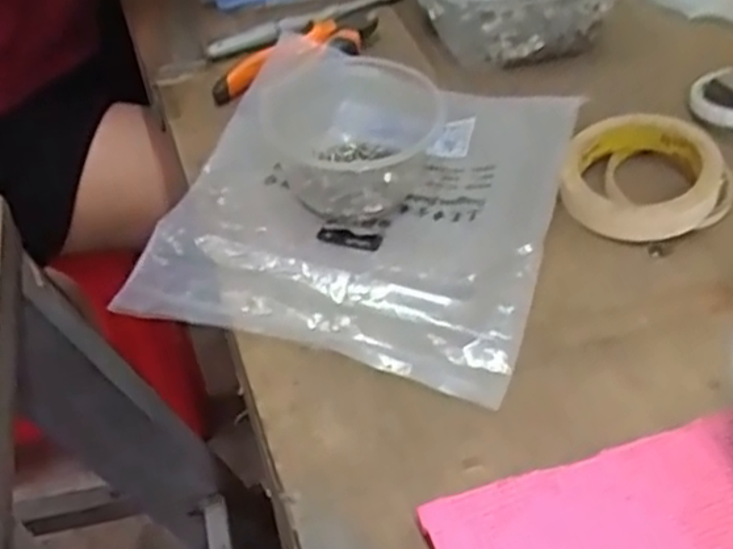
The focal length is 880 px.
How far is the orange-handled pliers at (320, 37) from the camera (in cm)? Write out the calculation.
Edges: (213, 87), (377, 23)
Real size across the view ≈ 13.5 cm
Size in pixels = √((377 - 213)² + (87 - 23)²) = 176 px
Distance from the camera = focal length · real size / size in pixels = 880 · 13.5 / 176 = 67.5 cm
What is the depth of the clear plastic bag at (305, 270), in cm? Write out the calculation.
Edges: (157, 225), (526, 321)
Real size across the view ≈ 24.5 cm
Size in pixels = √((526 - 157)² + (321 - 225)²) = 381 px
Distance from the camera = focal length · real size / size in pixels = 880 · 24.5 / 381 = 56.6 cm
